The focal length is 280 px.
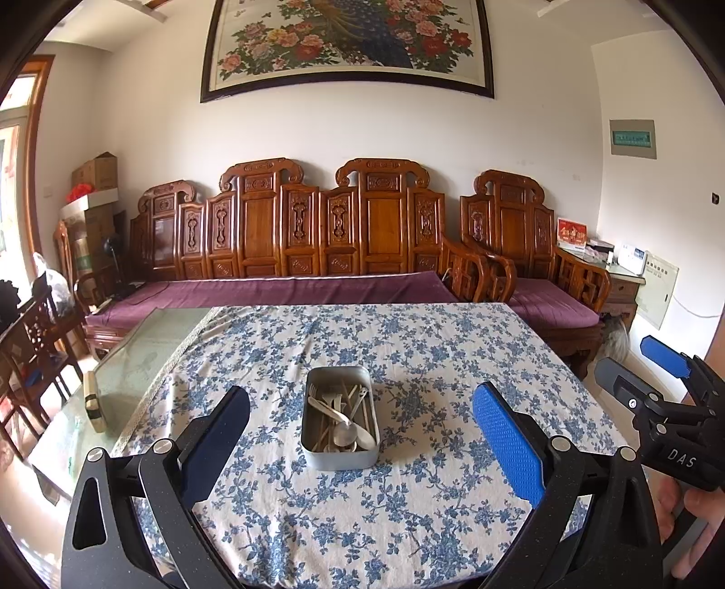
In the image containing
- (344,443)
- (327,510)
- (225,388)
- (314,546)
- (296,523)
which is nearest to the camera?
(314,546)

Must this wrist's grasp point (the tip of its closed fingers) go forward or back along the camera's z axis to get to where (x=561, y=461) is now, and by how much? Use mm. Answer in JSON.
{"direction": "back", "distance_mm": 72}

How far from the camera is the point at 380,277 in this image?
145.5 centimetres

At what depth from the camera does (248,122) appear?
127.9cm

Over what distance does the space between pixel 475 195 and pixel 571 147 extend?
0.97m

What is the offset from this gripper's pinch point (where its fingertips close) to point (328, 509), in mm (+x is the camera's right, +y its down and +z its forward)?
(-49, 256, 194)

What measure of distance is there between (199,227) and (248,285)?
1.798 ft

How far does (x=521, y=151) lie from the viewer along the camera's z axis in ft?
4.46

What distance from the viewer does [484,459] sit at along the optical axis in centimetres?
39.4

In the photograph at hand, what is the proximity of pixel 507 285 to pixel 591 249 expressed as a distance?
1.13 m

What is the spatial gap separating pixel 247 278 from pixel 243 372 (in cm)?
104.2

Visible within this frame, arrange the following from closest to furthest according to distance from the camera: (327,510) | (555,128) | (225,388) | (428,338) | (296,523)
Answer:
(296,523), (327,510), (225,388), (428,338), (555,128)

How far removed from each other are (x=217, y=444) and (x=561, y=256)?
1897 mm

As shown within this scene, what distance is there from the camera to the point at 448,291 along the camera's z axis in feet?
4.31

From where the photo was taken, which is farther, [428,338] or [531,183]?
[531,183]

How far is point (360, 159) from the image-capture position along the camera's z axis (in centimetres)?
137.3

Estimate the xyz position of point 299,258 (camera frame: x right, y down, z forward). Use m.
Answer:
(-0.347, -0.282, 1.512)

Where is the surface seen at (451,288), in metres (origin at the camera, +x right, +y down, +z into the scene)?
(0.446, -0.099, 1.349)

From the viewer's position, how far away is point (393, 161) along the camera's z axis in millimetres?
1381

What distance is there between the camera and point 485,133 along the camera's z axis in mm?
1329

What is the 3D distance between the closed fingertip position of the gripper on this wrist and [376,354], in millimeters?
559

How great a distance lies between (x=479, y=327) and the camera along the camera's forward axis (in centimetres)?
79.2

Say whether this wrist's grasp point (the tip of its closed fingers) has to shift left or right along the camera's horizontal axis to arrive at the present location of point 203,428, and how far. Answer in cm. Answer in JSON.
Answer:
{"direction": "left", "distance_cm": 5.4}

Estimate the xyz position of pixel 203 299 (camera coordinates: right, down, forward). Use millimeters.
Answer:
(-789, -44, 1227)

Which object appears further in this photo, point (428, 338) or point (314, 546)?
point (428, 338)

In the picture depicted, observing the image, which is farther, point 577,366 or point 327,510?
point 577,366

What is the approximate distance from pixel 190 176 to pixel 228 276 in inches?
28.42
